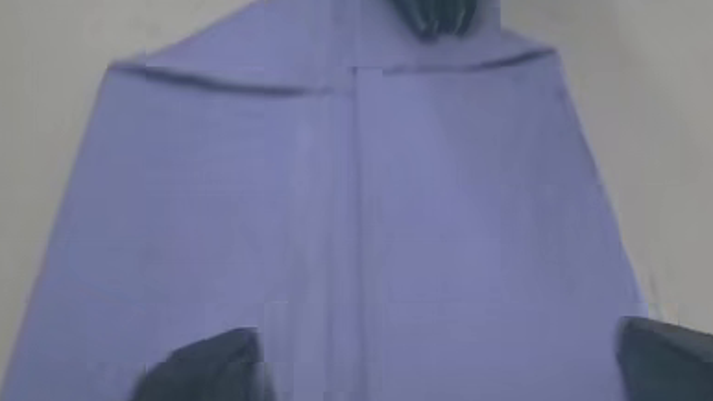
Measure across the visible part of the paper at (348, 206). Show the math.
True size ≈ 9.3 cm
Endpoints: (68, 184), (615, 228)
Size in pixels = √((615 - 68)² + (228 - 184)²) = 549 px
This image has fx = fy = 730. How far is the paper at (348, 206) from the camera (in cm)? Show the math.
Distance from the camera = focal length · true size / size in pixels = 730 · 9.3 / 549 = 12.4 cm
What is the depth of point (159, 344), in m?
0.107
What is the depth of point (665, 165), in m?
0.134
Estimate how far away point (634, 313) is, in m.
0.114
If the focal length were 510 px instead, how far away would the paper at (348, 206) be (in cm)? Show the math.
Distance from the camera = focal length · true size / size in pixels = 510 · 9.3 / 549 = 8.6 cm
